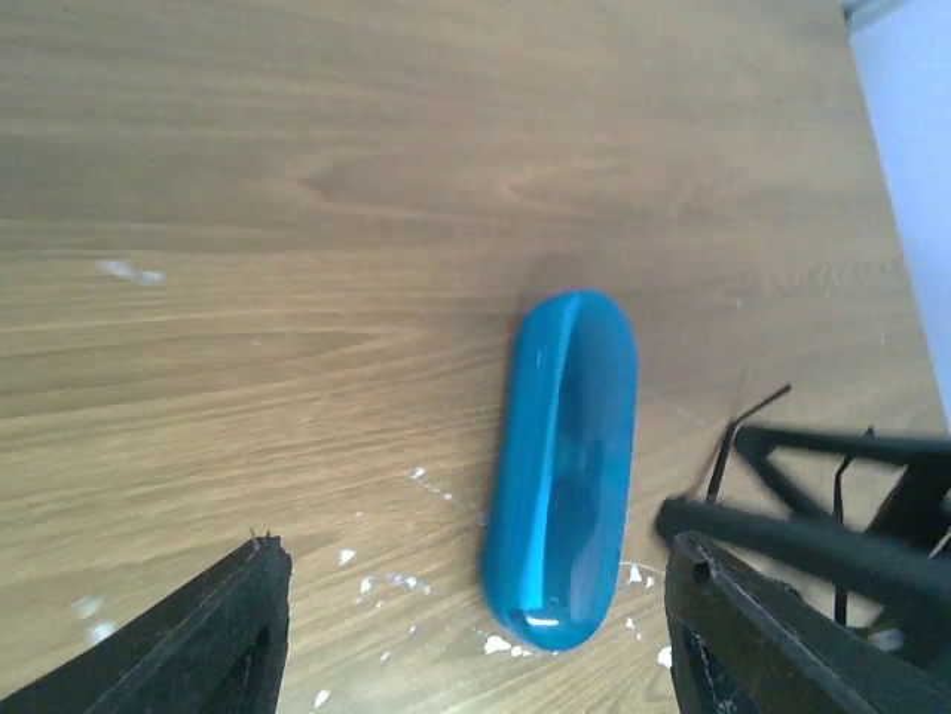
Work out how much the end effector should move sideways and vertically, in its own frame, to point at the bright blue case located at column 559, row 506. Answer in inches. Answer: The gripper should go 1.5 inches right and 3.9 inches down.
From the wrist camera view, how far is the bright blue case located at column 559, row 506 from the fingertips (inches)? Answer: Close to 6.9 inches.
